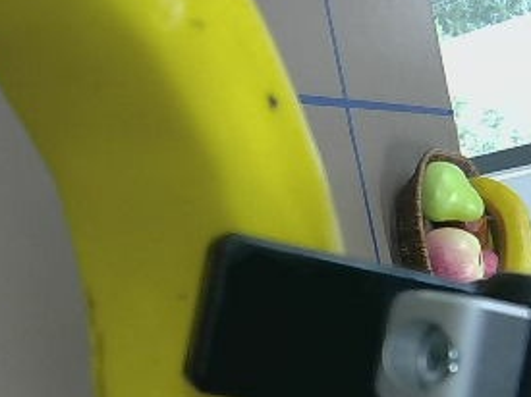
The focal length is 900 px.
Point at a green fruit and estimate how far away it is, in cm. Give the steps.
Pixel: (448, 199)
Edges: (452, 164), (452, 220)
Size in pixels = 220 - 164 = 56 px
True size ≈ 7.0 cm
Distance = focal length × true size / size in pixels = 900 × 7.0 / 56 = 112.5 cm
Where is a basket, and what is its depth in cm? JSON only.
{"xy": [410, 224], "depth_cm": 105.7}
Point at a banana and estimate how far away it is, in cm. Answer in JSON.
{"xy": [114, 22], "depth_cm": 12.5}
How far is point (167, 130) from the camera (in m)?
0.129
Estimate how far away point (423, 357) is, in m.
0.112
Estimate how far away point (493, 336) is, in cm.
11.0
